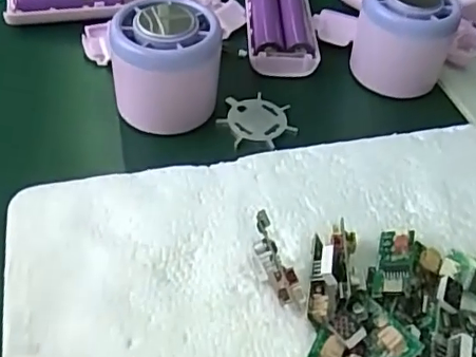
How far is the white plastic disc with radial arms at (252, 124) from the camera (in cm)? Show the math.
Endpoints: (215, 121), (287, 120)
True size ≈ 3.9 cm
Apparent size = sqrt((287 - 215)^2 + (121 - 120)^2) = 72 px
Focal length ≈ 590 px
Depth = focal length * true size / apparent size = 590 * 3.9 / 72 = 32.0 cm
